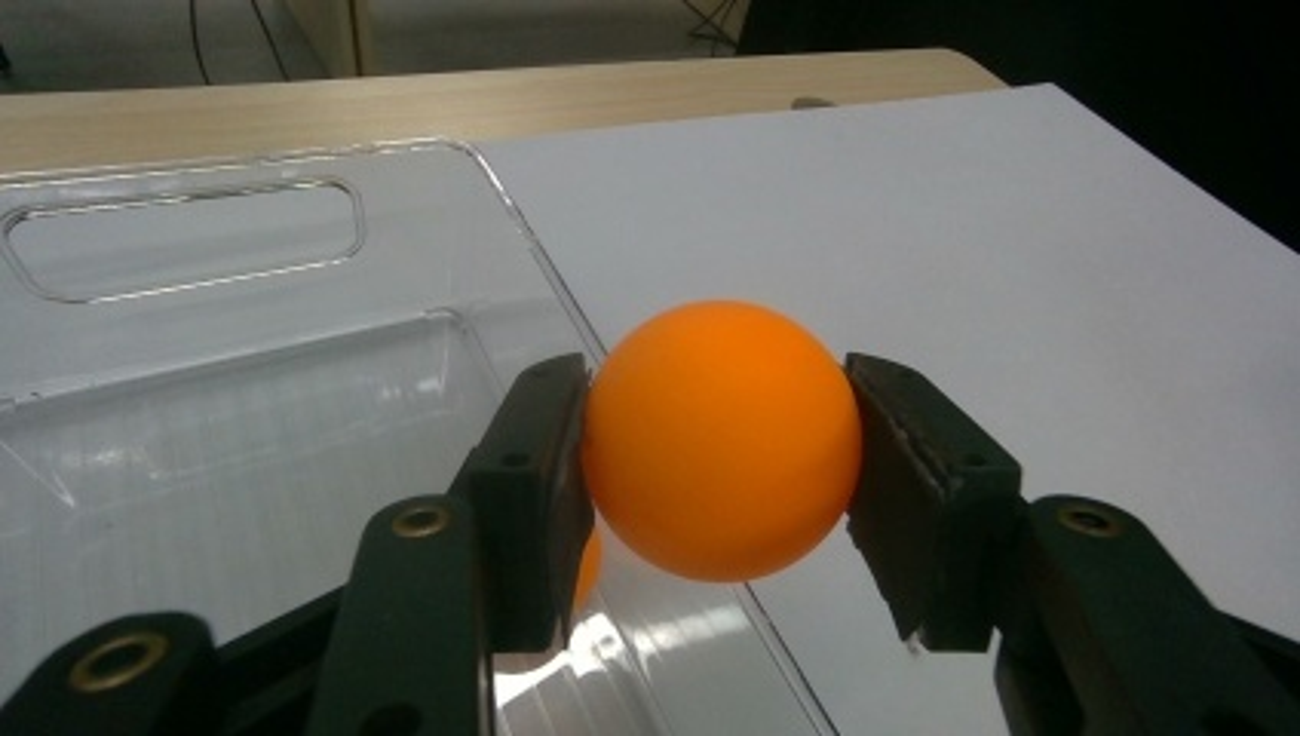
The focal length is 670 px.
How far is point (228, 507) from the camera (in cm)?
19.7
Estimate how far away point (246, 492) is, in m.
0.202
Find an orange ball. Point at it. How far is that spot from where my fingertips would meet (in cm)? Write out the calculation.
Where the fingertips would meet: at (707, 412), depth ≈ 11.4 cm
Orange ball: at (725, 430), depth ≈ 7.4 cm
Forward = object depth - fingertip depth = 7.4 - 11.4 = -4.0 cm
Right of the fingertips ≈ -0.1 cm
Down from the fingertips ≈ -0.1 cm
Straight-line distance = sqrt(forward^2 + right^2 + down^2) = sqrt((-4.0)^2 + (-0.1)^2 + (-0.1)^2) = 4.0 cm
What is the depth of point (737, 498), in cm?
7.8
